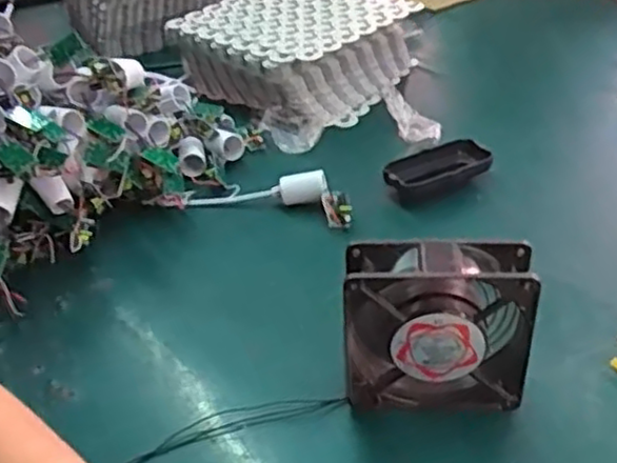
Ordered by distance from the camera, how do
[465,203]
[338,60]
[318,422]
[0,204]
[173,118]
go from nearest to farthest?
1. [318,422]
2. [0,204]
3. [465,203]
4. [173,118]
5. [338,60]

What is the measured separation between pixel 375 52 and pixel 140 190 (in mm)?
390

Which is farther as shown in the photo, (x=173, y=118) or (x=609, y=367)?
(x=173, y=118)

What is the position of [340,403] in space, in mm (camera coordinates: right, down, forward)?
(23, 123, 515)

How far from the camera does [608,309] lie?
0.571 meters

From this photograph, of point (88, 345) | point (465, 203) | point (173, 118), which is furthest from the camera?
point (173, 118)

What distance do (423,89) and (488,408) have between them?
0.597m

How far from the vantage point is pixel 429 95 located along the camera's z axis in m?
1.007

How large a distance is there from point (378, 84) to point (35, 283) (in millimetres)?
510

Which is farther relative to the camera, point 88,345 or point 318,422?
point 88,345

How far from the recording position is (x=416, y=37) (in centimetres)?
109.4

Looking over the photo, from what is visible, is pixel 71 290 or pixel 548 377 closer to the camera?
pixel 548 377

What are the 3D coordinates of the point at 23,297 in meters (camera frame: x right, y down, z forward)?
(-0.241, 0.056, 0.623)

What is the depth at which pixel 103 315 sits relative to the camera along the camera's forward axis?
0.604 metres

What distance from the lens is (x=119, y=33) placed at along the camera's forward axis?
112.0 cm

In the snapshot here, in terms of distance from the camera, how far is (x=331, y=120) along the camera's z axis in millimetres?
879

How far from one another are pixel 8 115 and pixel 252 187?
0.778 ft

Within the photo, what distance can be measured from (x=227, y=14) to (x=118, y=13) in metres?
0.218

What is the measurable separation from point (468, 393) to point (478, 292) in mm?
75

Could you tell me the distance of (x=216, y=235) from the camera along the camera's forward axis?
2.364ft

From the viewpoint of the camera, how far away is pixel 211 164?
77.0 cm

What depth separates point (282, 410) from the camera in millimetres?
514

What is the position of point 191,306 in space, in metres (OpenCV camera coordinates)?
(-0.104, 0.067, 0.647)
